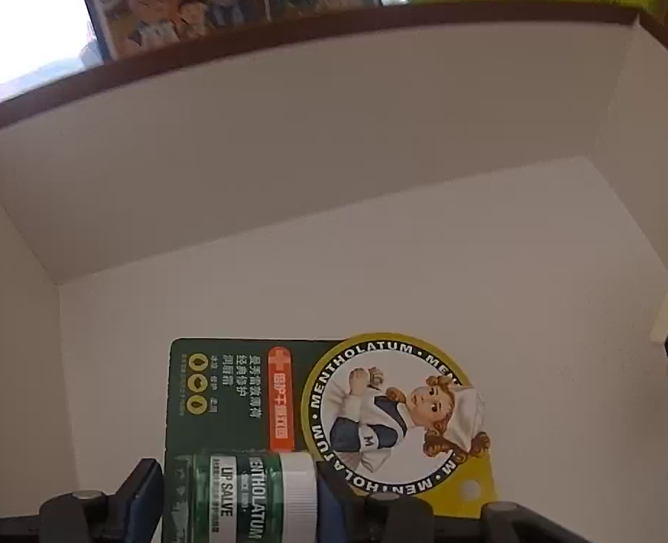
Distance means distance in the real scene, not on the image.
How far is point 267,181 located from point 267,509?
172mm

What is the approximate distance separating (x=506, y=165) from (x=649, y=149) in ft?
0.293

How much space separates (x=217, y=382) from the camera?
0.147 meters

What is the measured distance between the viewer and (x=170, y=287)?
0.255 metres

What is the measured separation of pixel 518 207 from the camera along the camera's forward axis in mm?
298

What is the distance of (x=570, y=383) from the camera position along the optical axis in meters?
0.239

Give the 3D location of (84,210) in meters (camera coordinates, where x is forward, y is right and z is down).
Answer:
(0.223, -0.109, -0.030)

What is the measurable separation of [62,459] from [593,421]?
0.237m

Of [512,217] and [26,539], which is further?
[512,217]

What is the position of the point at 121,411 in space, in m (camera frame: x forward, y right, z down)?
(0.219, -0.092, 0.060)

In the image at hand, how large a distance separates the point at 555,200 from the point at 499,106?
71 mm

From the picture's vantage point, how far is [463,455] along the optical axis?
14.6 cm

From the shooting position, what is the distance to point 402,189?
294mm

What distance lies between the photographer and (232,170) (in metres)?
0.240

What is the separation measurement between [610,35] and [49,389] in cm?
32.2

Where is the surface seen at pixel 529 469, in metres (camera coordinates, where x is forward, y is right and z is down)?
(0.214, 0.088, 0.082)

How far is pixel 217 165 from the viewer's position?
234 mm

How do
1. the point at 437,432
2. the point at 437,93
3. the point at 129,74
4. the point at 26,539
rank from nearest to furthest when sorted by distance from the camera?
the point at 26,539
the point at 437,432
the point at 129,74
the point at 437,93

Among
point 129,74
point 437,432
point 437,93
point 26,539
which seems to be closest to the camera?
point 26,539

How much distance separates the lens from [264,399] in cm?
14.4

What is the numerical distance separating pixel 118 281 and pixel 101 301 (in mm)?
14
